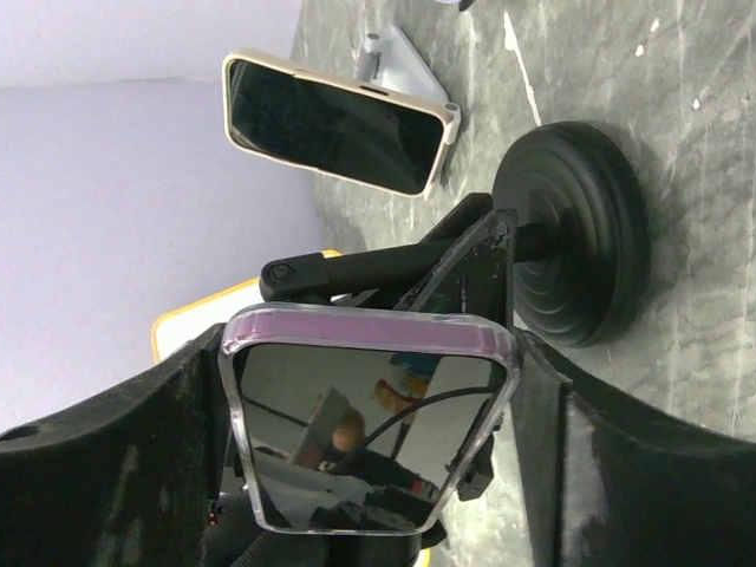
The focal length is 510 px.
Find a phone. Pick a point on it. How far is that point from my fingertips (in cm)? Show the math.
Where the fingertips would meet: pixel (382, 345), depth ≈ 14.9 cm
Phone: pixel (353, 130), depth ≈ 34.5 cm
Ahead = object depth − fingertip depth = 34.5 − 14.9 = 19.6 cm
Right of the fingertips ≈ -2.7 cm
Down from the fingertips ≈ -12.0 cm
Distance = √(ahead² + right² + down²) = √(19.6² + (-2.7)² + (-12.0)²) = 23.1 cm
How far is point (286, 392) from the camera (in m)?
0.125
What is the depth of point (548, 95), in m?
0.262
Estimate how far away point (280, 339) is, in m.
0.115
